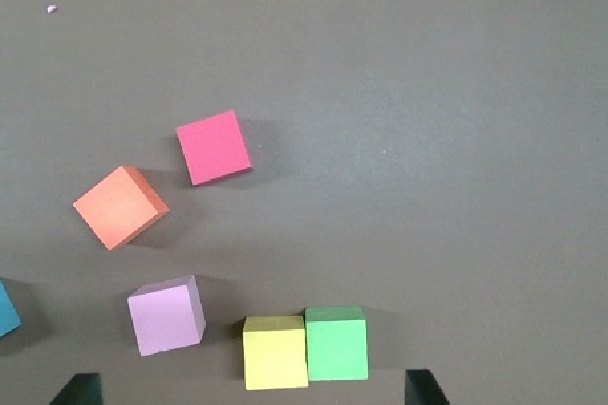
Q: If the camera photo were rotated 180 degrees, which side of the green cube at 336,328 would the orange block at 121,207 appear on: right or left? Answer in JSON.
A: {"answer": "right"}
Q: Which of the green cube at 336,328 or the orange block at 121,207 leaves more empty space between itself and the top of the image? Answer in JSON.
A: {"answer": "the green cube"}
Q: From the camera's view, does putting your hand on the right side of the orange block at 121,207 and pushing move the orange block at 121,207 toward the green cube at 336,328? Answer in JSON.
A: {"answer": "no"}
